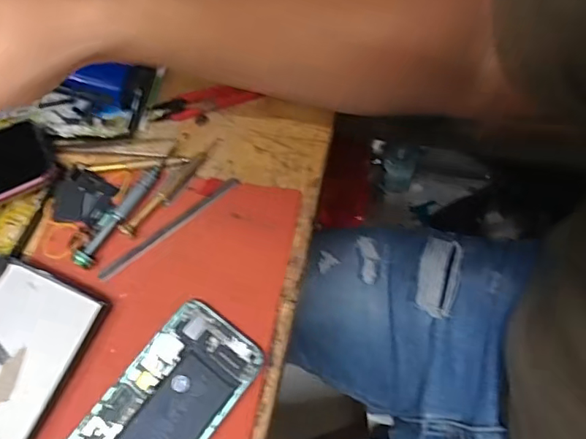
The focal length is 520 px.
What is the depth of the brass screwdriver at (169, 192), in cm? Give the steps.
Edge pixels: (218, 138), (125, 233)
Physical size parallel to the image plane ≈ 11.1 cm
Size in the image = √((218 - 125)² + (233 - 138)²) = 133 px
Depth = focal length × physical size / size in the image = 520 × 11.1 / 133 = 43.4 cm
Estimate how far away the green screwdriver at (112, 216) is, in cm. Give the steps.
Edge pixels: (156, 165), (78, 265)
Physical size parallel to the image plane ≈ 10.3 cm
Size in the image = √((156 - 78)² + (265 - 165)²) = 127 px
Depth = focal length × physical size / size in the image = 520 × 10.3 / 127 = 42.2 cm
